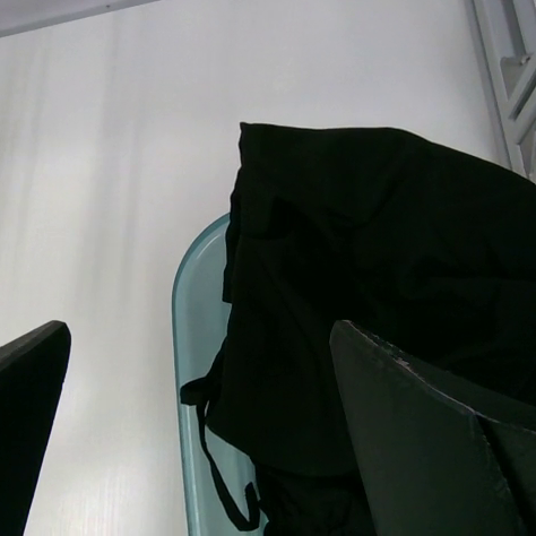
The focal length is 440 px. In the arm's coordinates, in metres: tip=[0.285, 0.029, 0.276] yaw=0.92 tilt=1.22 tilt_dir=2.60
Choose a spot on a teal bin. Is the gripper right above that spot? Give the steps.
Teal bin: at (201, 312)
Where the gripper would land: (265, 369)
Gap right in the picture ≈ -0.063 m
Gap up in the picture ≈ 0.055 m
Picture right, in the arm's axes = (cos(yaw), sin(yaw)) = (cos(0.92), sin(0.92)) = (0.606, 0.796)
Picture up, in the arm's axes = (-sin(yaw), cos(yaw)) = (-0.796, 0.606)
Move = gap right · picture right + gap up · picture up = -0.063 · (0.606, 0.796) + 0.055 · (-0.796, 0.606) = (-0.082, -0.017) m
New position = tip + move = (0.285, 0.029) + (-0.082, -0.017) = (0.203, 0.012) m
Distance to move = √((-0.082)² + (-0.017)²) = 0.084 m
Lined up (within 0.02 m)? 0.084 ≥ 0.02, so no
